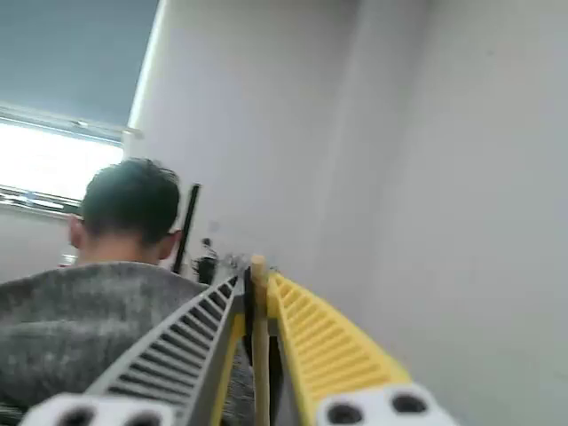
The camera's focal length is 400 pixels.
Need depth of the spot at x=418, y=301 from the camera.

117.9 cm.

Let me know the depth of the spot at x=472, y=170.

108.5 cm.

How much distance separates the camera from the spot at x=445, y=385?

101.2 cm.

